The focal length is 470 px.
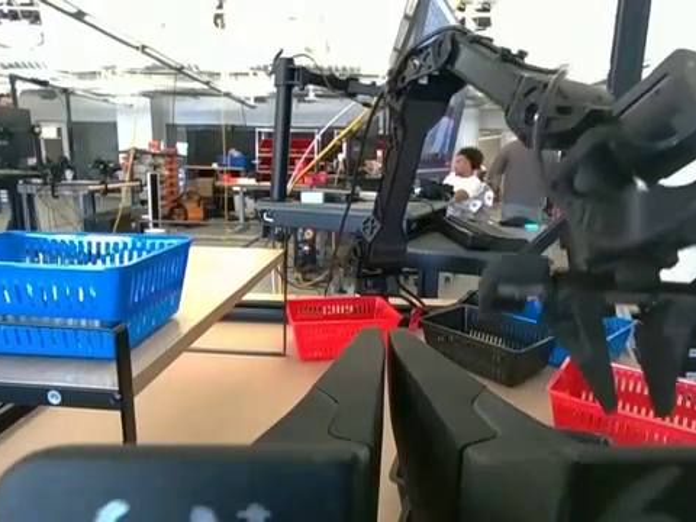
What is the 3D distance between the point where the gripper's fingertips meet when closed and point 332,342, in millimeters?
539

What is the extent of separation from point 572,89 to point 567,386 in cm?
28.8

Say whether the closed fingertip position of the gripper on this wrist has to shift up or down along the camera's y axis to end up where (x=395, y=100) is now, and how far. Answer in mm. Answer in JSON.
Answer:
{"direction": "up", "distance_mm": 233}

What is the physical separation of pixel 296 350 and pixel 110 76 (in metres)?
4.20

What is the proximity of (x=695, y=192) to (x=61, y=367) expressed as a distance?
1.251 feet

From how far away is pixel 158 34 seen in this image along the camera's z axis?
12.657 ft

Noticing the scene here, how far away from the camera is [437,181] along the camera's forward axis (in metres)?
1.39

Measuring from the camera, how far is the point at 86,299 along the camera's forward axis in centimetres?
26.3

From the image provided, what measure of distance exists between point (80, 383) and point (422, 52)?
0.51 meters

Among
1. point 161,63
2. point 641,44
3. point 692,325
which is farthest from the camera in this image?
point 161,63

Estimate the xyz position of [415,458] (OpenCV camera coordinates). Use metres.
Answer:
(0.011, 0.033, 0.079)

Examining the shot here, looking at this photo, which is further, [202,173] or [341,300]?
[202,173]

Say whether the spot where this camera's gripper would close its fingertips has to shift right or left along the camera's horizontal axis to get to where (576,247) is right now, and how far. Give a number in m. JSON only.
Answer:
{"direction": "right", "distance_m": 0.144}

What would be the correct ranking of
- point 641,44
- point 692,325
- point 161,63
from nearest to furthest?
point 692,325, point 641,44, point 161,63

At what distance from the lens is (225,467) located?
0.03 metres

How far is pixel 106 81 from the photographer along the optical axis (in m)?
4.00

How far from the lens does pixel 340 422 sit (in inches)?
2.43

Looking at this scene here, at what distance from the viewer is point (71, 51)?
12.835 feet

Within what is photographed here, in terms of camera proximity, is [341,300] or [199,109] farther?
[199,109]

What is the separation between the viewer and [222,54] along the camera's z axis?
3.92m

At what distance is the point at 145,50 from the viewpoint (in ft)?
12.74

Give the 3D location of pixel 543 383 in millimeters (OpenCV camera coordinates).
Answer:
(244, 154, 588)

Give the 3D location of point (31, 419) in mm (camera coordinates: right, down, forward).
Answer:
(-324, 162, 471)

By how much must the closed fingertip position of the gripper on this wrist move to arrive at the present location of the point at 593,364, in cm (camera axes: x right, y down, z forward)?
(15.1, 4.8, 19.7)

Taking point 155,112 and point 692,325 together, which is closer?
point 692,325

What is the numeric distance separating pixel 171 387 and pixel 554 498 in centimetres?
59.0

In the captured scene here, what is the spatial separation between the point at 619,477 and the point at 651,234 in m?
0.31
